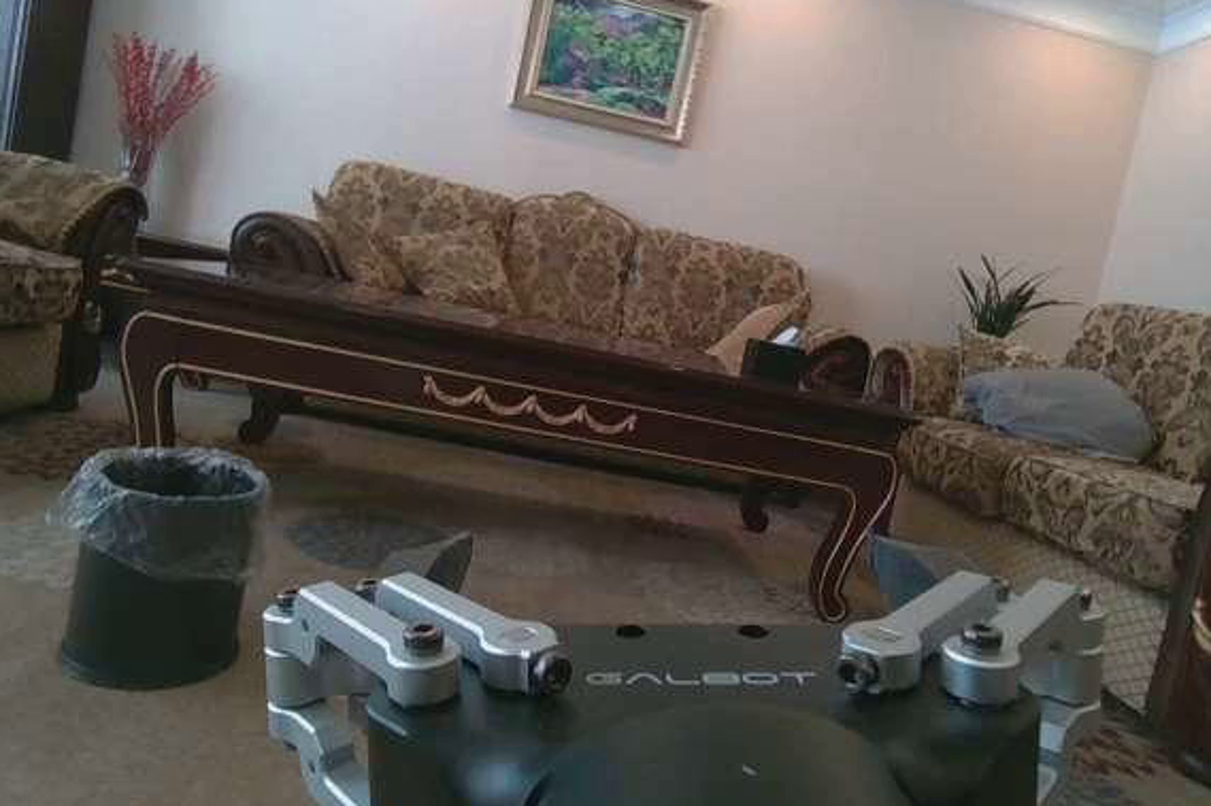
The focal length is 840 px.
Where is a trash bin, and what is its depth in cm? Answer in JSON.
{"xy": [164, 519], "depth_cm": 106.1}
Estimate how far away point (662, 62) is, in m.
3.737
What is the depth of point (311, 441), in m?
2.544
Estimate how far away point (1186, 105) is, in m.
3.764
